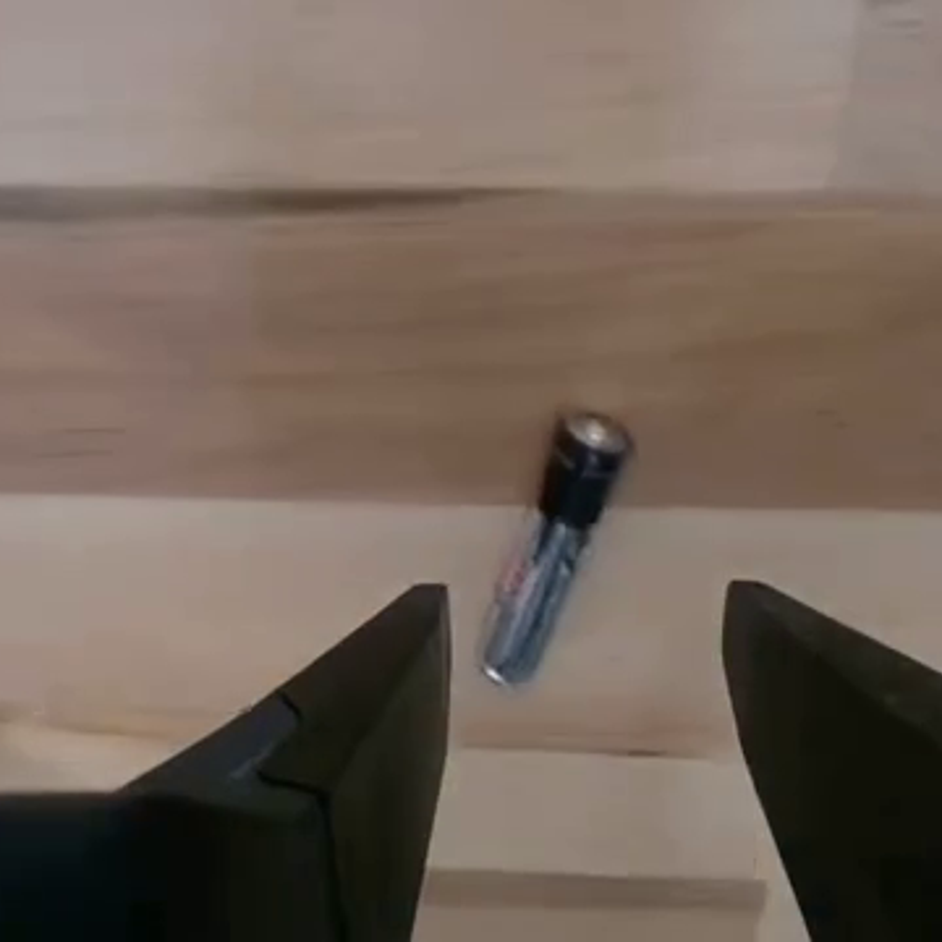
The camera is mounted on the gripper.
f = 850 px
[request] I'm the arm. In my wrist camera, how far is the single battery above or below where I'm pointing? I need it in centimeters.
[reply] 0.3 centimetres up
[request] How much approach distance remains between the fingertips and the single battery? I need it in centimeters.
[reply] about 1.7 centimetres
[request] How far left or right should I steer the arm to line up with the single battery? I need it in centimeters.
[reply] 0.6 centimetres left
